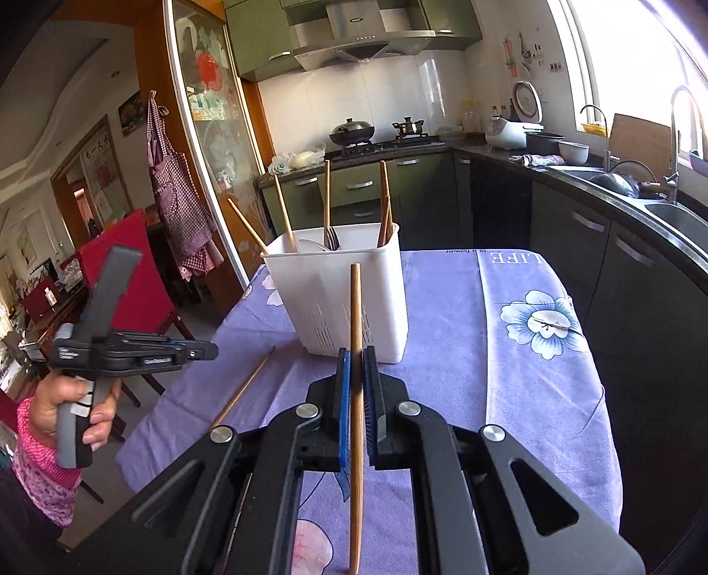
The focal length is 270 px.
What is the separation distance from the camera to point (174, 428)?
0.932 feet

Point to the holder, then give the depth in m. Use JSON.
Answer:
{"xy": [341, 288], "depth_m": 0.269}

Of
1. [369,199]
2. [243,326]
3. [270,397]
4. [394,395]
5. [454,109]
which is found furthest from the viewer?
[454,109]

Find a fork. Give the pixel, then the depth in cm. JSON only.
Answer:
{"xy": [331, 239], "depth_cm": 29.7}

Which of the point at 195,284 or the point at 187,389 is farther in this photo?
the point at 195,284

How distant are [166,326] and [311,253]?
1354 millimetres

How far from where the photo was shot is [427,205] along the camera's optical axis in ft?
5.530

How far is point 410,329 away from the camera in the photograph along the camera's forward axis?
0.365 m

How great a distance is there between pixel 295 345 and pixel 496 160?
43.56 inches

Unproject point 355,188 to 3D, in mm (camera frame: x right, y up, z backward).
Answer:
(20, 617, -1549)

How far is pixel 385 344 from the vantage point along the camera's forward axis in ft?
0.986

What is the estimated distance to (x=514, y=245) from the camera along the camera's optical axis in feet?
3.360

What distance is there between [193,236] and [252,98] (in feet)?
4.174

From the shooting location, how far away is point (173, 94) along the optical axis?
0.813 meters

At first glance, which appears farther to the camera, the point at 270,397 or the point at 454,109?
the point at 454,109

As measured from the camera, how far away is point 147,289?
3.461ft

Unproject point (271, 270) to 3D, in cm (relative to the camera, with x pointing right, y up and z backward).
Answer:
(-8.6, 2.3, -28.7)

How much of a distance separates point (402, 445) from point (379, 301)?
200 mm

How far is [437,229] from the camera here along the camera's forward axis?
1792mm
